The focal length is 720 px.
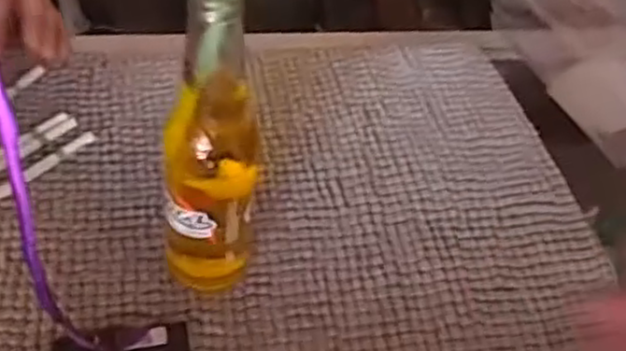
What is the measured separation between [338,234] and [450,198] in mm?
94

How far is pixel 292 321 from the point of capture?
463mm

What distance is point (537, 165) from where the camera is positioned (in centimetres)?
57.6

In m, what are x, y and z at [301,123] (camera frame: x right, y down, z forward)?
(-0.010, -0.042, 0.583)

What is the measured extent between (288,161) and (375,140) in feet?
0.247

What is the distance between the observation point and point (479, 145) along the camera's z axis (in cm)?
58.9

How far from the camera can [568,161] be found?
618 mm

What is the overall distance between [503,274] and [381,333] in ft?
0.332

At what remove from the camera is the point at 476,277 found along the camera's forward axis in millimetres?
500

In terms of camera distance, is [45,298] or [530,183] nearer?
[45,298]

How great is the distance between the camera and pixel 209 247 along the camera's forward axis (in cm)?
43.1

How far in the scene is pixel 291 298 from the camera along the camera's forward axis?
0.474m

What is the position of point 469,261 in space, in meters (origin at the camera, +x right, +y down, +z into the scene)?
(0.109, 0.061, 0.509)

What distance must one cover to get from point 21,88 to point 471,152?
1.197ft

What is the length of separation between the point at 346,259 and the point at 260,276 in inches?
2.43

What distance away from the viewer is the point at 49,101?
57.1 centimetres

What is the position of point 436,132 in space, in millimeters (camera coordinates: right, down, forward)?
(101, -35, 593)

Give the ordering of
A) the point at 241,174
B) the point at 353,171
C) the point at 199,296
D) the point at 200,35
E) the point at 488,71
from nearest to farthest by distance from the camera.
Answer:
the point at 200,35, the point at 241,174, the point at 199,296, the point at 353,171, the point at 488,71

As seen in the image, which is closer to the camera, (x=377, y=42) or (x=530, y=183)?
(x=530, y=183)

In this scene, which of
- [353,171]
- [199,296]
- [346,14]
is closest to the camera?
[199,296]

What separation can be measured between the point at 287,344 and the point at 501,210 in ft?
0.647

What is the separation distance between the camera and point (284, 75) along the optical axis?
0.615m

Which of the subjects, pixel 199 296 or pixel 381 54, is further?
pixel 381 54
